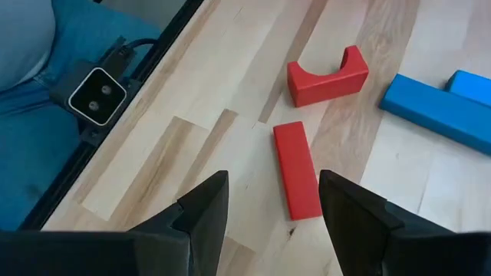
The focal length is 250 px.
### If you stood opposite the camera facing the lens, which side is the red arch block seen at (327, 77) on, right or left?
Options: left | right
left

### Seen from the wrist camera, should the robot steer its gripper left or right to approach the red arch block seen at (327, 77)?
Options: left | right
right

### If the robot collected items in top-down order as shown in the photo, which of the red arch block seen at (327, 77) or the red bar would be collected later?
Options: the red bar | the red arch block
the red bar

